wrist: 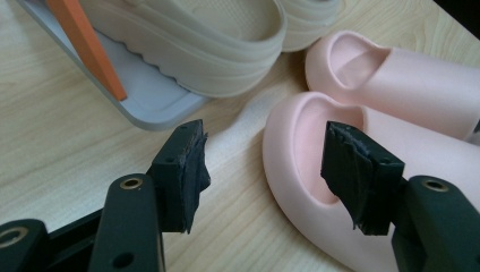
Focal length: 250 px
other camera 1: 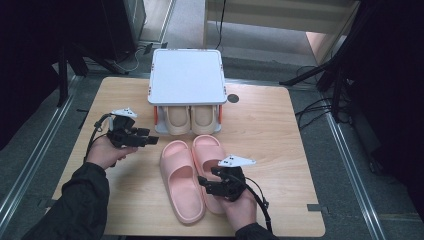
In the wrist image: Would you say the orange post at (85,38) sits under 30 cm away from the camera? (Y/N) Y
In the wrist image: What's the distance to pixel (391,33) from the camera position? 34.4 cm
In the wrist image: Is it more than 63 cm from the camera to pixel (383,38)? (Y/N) N
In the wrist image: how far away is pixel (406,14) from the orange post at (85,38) 44.7 cm
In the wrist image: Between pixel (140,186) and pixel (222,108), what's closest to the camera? pixel (140,186)
